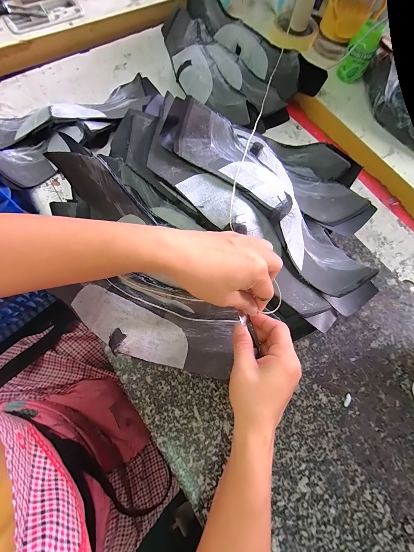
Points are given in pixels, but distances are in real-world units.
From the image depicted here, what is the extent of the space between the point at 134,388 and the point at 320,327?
239mm

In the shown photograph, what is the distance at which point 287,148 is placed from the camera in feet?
1.280

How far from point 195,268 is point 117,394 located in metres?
0.337

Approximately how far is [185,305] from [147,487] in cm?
32.6

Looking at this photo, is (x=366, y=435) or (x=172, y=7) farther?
(x=172, y=7)

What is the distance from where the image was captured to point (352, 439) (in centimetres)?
28.8

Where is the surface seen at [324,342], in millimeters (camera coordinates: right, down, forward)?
(153, 87, 322)

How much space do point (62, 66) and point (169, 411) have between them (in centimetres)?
66.5

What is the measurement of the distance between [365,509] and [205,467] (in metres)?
0.177

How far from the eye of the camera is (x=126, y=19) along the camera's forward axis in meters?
0.517

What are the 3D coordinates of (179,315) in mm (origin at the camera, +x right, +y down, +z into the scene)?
(-31, 45, 283)

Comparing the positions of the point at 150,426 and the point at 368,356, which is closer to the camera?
the point at 150,426

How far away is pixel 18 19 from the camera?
19.28 inches

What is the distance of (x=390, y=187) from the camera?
0.420 meters

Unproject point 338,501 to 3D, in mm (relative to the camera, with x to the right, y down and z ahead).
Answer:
(143, 244, 269)

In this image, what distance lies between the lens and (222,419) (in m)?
0.293

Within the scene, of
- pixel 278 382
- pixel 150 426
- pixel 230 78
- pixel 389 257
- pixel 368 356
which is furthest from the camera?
pixel 230 78

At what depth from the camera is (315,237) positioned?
1.128 feet

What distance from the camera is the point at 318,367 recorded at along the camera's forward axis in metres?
0.313

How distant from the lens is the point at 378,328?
1.079ft

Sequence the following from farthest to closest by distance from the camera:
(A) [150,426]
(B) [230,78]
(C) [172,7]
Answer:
(C) [172,7] → (B) [230,78] → (A) [150,426]

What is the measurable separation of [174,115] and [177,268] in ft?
0.687

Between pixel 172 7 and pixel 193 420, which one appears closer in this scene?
pixel 193 420
